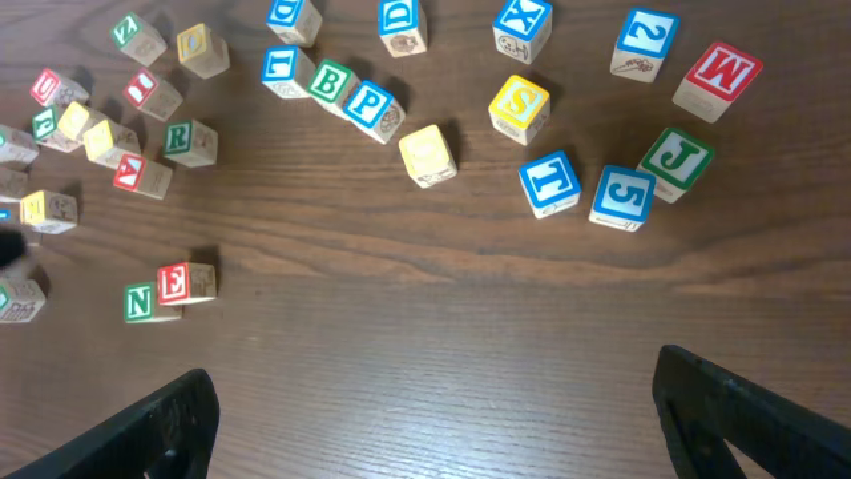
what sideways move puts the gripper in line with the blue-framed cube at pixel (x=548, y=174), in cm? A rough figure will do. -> 8cm to the right
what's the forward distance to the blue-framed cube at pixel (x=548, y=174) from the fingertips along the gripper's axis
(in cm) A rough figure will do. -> about 19cm
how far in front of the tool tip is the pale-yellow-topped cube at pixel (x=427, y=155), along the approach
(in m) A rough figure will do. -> about 0.22m
